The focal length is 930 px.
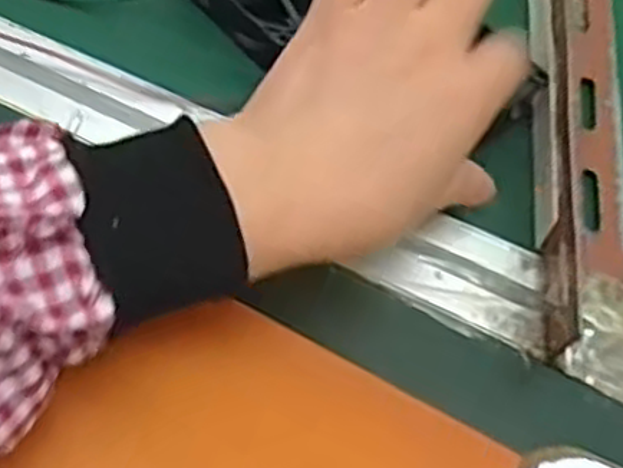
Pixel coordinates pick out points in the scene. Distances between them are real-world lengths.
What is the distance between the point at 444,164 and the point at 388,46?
0.146ft

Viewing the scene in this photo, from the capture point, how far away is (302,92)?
32.1 centimetres

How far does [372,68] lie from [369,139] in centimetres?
2.8

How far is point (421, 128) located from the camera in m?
0.313

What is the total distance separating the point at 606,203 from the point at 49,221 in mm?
251

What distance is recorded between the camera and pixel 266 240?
30.4 cm

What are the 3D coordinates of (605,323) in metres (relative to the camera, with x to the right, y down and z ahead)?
(0.107, 0.032, 0.379)

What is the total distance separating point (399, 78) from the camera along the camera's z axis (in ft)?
1.033

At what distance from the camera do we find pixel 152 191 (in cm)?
31.7

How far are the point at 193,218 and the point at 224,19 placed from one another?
5.59 inches

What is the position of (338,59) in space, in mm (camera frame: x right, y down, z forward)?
(9, -61, 327)

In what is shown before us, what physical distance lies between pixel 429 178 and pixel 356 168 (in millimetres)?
31

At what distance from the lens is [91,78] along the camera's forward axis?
1.331 feet

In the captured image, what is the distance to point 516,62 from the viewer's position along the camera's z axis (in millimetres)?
359

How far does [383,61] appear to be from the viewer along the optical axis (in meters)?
0.319

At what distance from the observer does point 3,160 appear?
27.6 centimetres

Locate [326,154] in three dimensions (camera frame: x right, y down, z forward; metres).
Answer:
(0.004, -0.026, 0.302)
